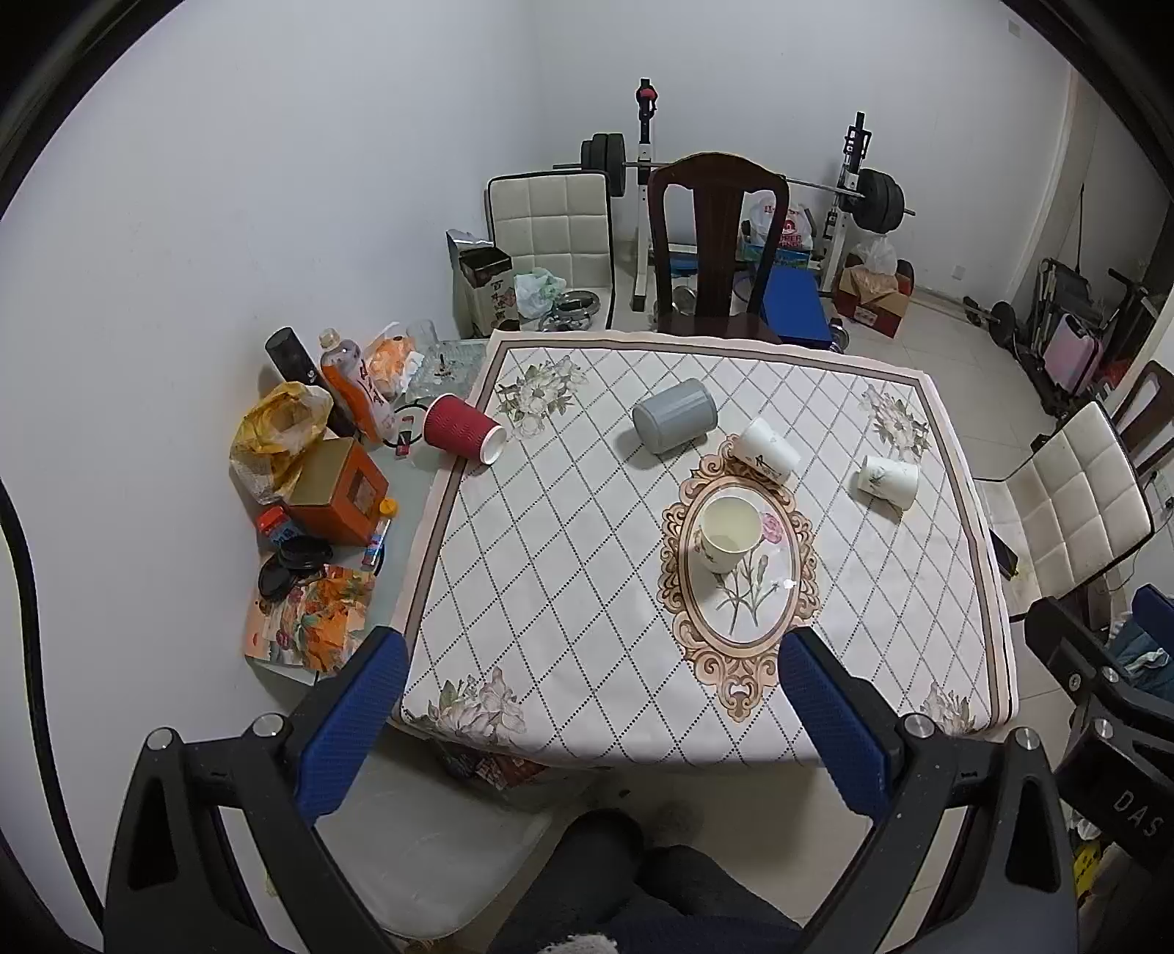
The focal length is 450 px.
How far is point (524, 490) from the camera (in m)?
0.644
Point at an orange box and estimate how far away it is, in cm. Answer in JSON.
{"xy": [340, 488], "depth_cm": 53.9}
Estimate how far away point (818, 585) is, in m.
0.534
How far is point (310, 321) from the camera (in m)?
0.627
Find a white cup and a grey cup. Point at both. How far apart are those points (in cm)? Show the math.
White cup: pixel (760, 445), depth ~ 58.9 cm
Grey cup: pixel (682, 412), depth ~ 61.0 cm
Offset in the image plane ~ 11.6 cm
Depth offset = 61.0 - 58.9 = 2.1 cm
Straight-line distance = sqrt(offset in the image plane**2 + depth offset**2) = sqrt(11.6**2 + 2.1**2) = 11.8 cm
